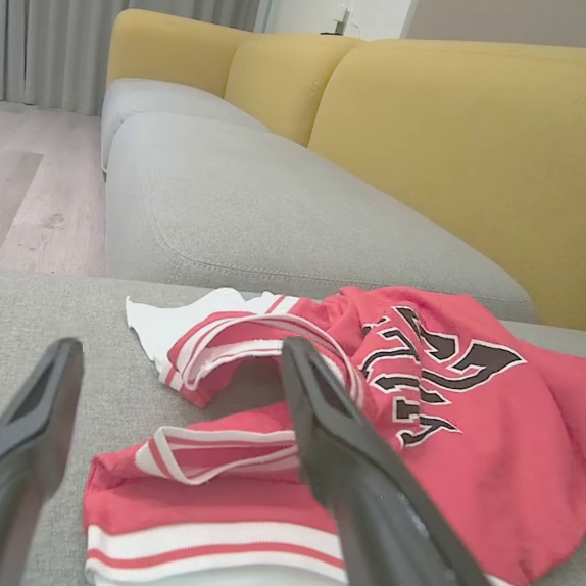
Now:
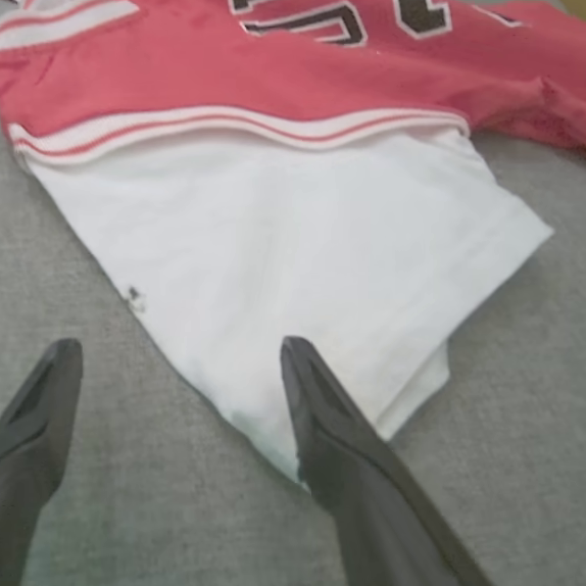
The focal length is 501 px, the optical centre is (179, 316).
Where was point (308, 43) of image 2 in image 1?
hidden
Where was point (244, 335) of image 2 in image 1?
out of view
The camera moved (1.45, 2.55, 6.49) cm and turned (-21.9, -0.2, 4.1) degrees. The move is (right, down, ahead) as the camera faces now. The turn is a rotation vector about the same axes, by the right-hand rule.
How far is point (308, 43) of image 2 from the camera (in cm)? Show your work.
Same point in image 1: hidden, so can't triangulate
Depth by eye ≈ 21.2 cm
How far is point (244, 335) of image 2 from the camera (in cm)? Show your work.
Same point in image 1: out of view, so can't triangulate
Depth by eye ≈ 12.4 cm
